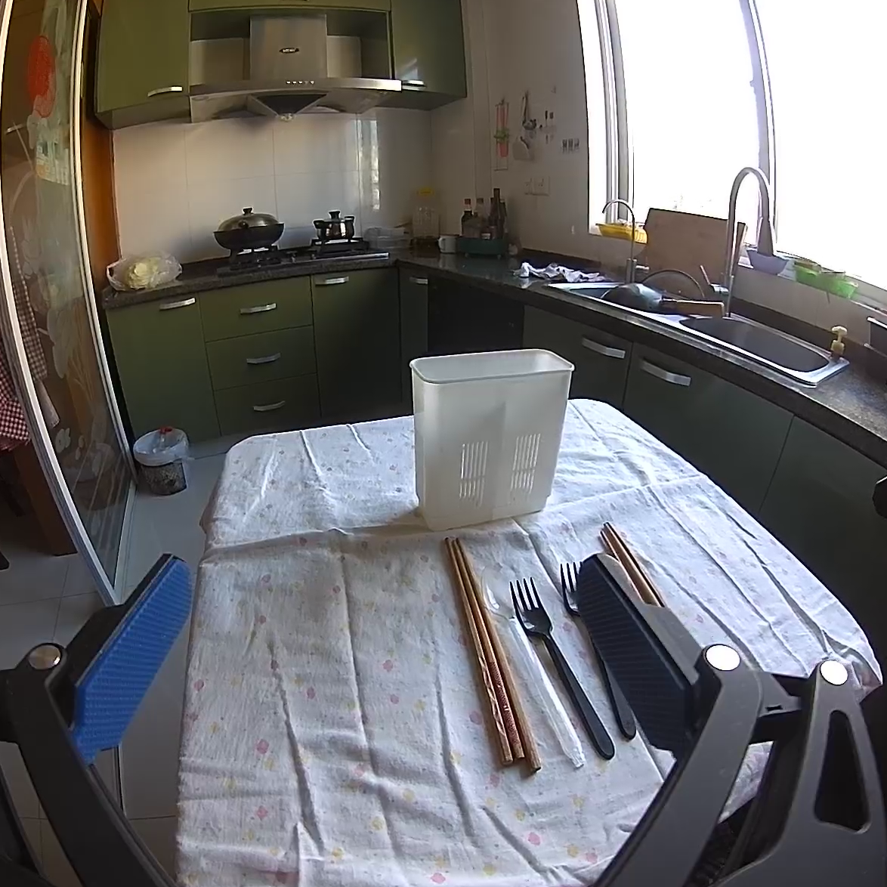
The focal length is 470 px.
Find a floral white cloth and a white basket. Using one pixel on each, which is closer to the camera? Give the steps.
Floral white cloth: at (342, 783), depth: about 22.6 cm
White basket: at (489, 411), depth: about 39.5 cm
Depths: 22.6 < 39.5
Answer: floral white cloth
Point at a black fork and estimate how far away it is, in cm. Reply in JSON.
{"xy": [527, 605], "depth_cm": 35.3}
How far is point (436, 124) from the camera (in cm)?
221.0
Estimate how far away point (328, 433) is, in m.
0.647
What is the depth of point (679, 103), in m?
1.075
